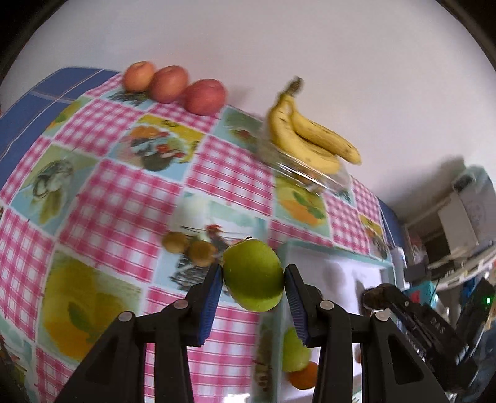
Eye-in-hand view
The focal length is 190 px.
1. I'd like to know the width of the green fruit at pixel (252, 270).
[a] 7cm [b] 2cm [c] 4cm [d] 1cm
[c] 4cm
